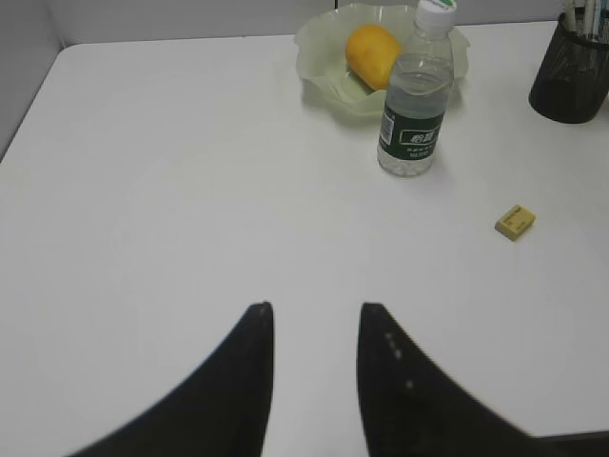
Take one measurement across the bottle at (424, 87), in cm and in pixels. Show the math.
Real size ≈ 5.5 cm
Endpoints: (390, 80), (450, 93)
Apparent size = √((450 − 390)² + (93 − 80)²) = 61 px
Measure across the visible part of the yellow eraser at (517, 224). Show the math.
Real size ≈ 2.2 cm
Endpoints: (507, 213), (524, 231)
Apparent size = √((524 − 507)² + (231 − 213)²) = 25 px
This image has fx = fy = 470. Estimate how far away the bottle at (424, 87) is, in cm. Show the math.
Distance = focal length × real size / apparent size = 470 × 5.5 / 61 = 42.4 cm
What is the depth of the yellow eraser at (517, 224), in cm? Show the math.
Distance = focal length × real size / apparent size = 470 × 2.2 / 25 = 41.4 cm
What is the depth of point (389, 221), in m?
0.45
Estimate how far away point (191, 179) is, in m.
0.49
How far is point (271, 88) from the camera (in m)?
0.60
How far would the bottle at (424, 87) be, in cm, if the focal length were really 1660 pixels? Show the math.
Distance = focal length × real size / apparent size = 1660 × 5.5 / 61 = 149.7 cm
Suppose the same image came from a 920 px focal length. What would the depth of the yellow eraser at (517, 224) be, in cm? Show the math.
Distance = focal length × real size / apparent size = 920 × 2.2 / 25 = 81.0 cm
